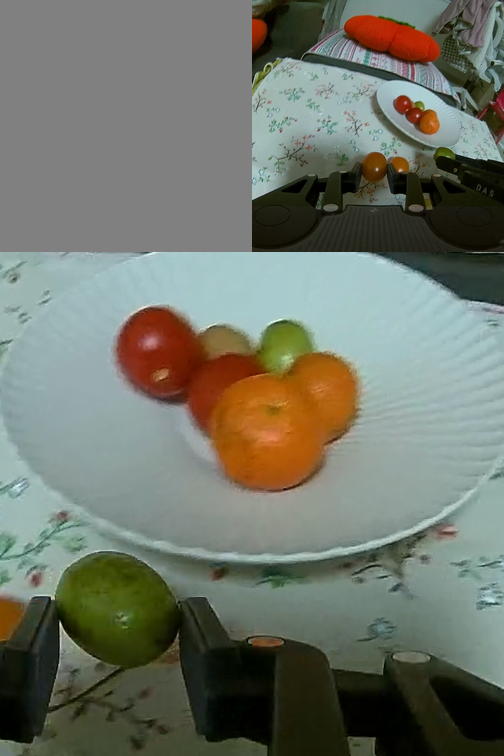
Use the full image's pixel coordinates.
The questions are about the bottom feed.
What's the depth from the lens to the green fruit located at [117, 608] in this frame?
It's 0.135 m away.
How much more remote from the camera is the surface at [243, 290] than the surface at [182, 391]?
Around 0.046 m, I think.
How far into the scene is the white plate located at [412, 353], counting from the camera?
I'd estimate 0.294 m.
